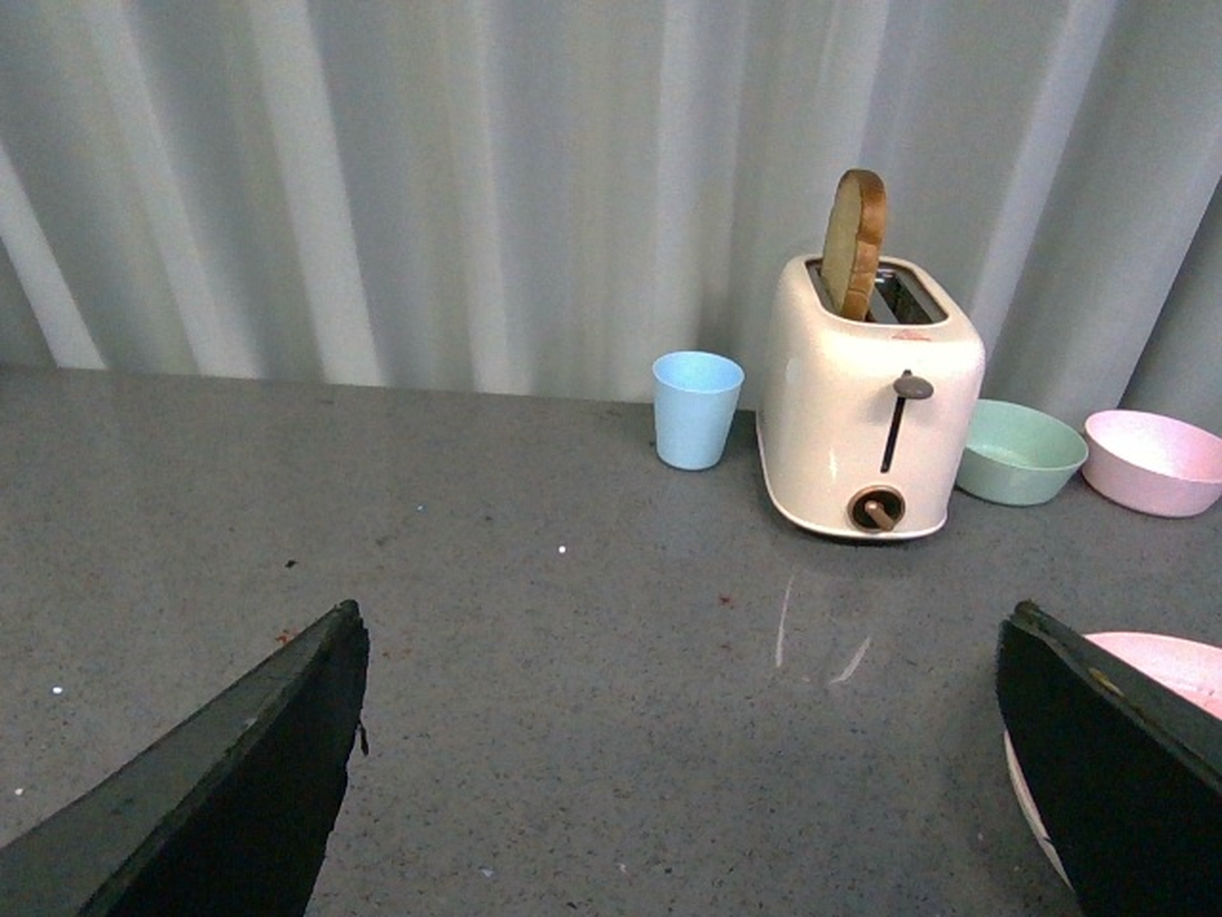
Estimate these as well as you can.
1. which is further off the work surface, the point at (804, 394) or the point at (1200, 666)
the point at (804, 394)
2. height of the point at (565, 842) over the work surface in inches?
0.0 inches
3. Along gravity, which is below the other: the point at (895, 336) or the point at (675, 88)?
the point at (895, 336)
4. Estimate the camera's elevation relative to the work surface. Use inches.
13.6 inches
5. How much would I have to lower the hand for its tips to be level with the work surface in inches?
10.8 inches
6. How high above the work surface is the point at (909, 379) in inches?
5.8 inches
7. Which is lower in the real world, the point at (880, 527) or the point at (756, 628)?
the point at (756, 628)
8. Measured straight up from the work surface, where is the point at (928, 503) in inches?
1.7 inches
